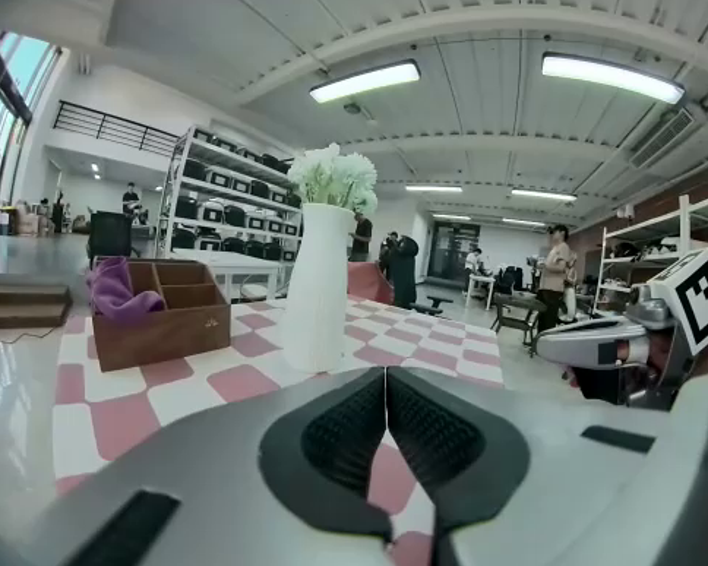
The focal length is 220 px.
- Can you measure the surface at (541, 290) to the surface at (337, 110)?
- ~12.3 feet
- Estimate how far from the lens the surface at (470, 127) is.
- ~7.7 feet
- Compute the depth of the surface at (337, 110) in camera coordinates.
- ~8.6 feet
